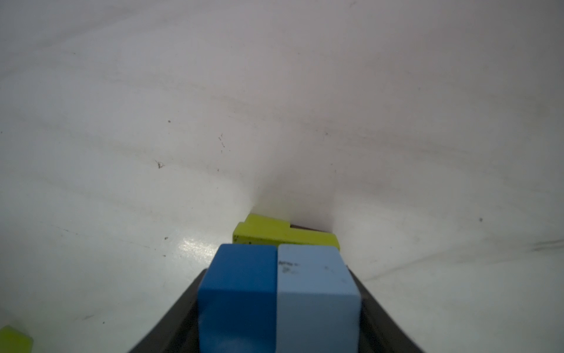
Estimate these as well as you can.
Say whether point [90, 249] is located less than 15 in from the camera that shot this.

Yes

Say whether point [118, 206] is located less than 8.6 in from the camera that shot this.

Yes

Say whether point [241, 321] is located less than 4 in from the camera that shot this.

Yes

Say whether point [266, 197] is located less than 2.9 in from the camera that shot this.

No

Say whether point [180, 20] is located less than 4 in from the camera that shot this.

No

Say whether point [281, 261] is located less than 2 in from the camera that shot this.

No

